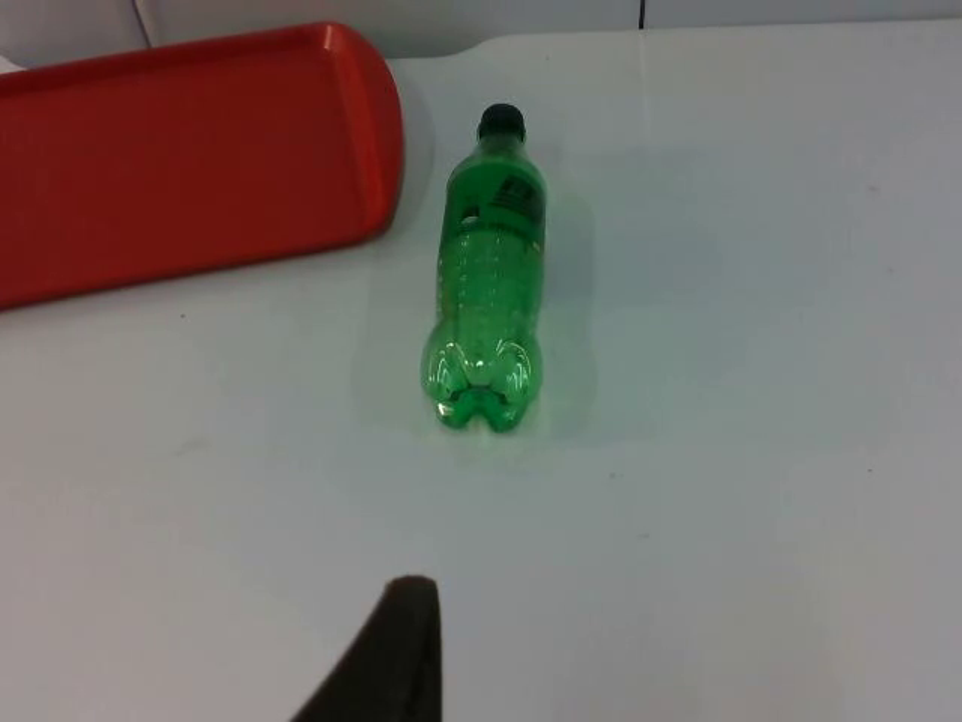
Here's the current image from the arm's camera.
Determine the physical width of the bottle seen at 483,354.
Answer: 57 mm
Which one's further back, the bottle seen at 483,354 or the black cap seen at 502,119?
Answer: The black cap
